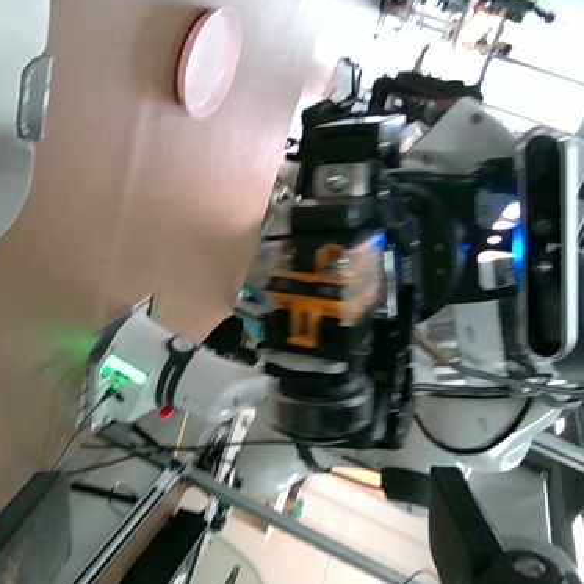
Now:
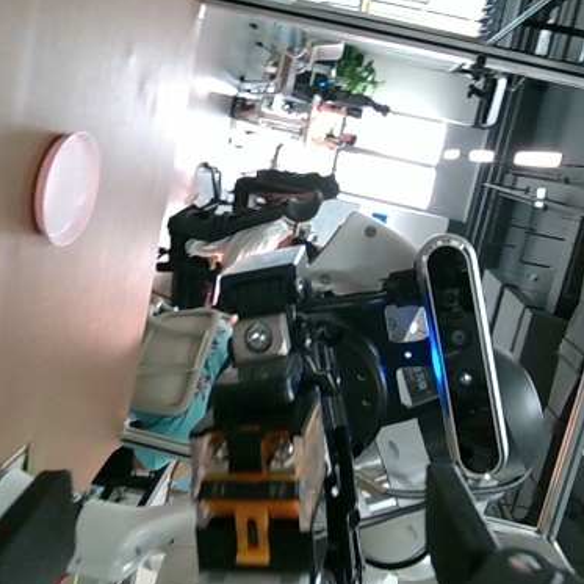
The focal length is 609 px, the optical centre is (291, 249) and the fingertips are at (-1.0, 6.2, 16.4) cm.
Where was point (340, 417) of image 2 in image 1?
[412, 276]
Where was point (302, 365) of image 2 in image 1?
[374, 210]
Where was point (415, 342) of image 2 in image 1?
[502, 230]
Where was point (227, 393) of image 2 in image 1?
[301, 213]
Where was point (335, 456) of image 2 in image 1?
[400, 307]
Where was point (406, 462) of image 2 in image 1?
[481, 349]
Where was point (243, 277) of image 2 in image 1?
[332, 130]
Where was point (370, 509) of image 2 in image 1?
[433, 373]
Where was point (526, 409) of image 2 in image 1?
out of view
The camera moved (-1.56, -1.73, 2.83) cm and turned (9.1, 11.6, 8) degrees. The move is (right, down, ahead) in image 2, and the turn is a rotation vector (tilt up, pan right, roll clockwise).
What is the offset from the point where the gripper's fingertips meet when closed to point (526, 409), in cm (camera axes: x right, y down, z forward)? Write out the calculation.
In image 1: out of view, so can't triangulate
Estimated depth ≈ 35.4 cm
Right of the camera ≈ 13.8 cm
Down from the camera ≈ 9.4 cm
From the fingertips = (right, down, depth) − fingertips = (13.8, 9.4, 35.4) − (-1.0, 6.2, 16.4) = (14.8, 3.2, 19.0) cm
Would the fingertips close on that exact spot? no
